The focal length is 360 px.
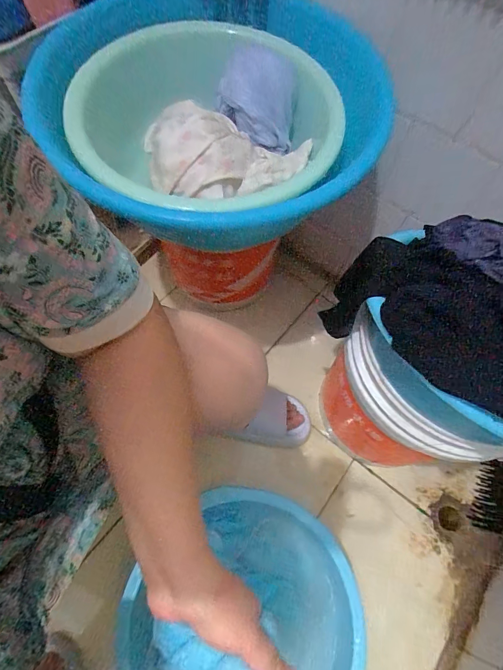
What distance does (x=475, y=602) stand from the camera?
2.171 feet

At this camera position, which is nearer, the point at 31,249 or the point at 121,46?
the point at 31,249

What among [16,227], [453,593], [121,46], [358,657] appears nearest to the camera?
[16,227]

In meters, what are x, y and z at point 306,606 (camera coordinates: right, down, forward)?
(0.085, 0.417, 0.548)

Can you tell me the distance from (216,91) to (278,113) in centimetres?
11.3

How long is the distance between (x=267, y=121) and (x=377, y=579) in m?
0.829

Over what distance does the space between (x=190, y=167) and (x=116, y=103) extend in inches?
12.61

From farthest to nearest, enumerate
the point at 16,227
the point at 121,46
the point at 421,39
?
the point at 121,46
the point at 421,39
the point at 16,227

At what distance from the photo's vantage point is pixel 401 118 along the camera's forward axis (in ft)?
1.756

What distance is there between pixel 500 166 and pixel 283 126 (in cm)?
33.5

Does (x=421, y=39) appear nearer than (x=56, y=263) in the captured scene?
No

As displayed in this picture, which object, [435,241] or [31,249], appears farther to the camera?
[435,241]

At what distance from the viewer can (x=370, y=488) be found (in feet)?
2.451

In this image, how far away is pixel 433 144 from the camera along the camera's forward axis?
1.841 feet

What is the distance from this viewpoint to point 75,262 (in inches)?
9.31

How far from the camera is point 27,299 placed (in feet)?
0.735

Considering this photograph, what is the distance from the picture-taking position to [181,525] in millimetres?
270

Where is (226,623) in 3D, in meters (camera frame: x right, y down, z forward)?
(-0.018, 0.209, 0.258)

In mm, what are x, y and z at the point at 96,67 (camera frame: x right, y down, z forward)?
(-267, -462, 616)

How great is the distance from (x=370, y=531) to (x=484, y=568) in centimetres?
21.9

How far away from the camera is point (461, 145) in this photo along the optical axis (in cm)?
54.0

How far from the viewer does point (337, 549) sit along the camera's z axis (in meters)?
0.563

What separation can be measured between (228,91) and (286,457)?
2.238 feet
